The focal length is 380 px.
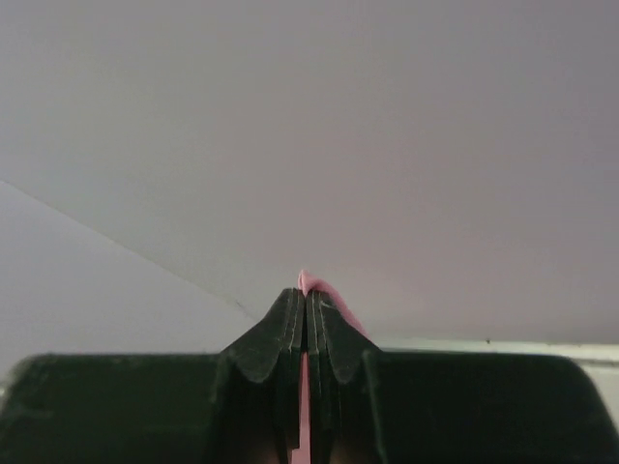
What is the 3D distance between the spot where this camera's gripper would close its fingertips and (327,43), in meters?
0.185

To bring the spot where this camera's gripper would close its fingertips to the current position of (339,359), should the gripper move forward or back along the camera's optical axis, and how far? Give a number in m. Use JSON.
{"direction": "back", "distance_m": 0.075}

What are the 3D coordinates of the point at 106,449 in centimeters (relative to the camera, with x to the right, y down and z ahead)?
(-1.5, 1.6, 2.7)

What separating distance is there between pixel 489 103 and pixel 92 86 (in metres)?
0.378

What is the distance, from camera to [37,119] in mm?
491

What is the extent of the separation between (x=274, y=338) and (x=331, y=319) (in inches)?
0.81

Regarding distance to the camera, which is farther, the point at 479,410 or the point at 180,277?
the point at 180,277

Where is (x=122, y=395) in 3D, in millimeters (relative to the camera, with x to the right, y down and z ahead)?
(-15, 13, 30)

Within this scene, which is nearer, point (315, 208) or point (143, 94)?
point (143, 94)

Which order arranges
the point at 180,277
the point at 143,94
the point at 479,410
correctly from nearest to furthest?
the point at 479,410
the point at 143,94
the point at 180,277

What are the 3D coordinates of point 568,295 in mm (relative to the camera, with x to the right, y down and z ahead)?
(286, 71, 413)

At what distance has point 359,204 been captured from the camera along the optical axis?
1.330ft

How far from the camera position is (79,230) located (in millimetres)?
789

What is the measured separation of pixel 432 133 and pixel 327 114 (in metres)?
0.086

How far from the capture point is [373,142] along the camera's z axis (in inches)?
12.72

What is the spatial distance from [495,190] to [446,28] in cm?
15.1

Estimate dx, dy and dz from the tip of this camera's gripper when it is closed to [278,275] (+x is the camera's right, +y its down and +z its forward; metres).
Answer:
(-0.049, 0.061, 0.525)

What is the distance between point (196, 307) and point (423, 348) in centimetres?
52.6

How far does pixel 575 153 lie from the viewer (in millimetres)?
265

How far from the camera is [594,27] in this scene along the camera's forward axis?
0.199 metres

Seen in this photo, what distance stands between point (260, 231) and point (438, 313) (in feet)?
0.960

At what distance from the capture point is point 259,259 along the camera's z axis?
2.087 ft

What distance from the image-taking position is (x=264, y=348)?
82mm

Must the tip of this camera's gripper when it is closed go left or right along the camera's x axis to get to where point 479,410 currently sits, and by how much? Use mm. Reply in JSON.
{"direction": "right", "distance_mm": 16}

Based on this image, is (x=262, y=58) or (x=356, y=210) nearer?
(x=262, y=58)

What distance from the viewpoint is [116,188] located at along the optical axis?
58.9cm

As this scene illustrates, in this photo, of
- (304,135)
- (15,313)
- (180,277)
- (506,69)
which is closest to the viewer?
(506,69)
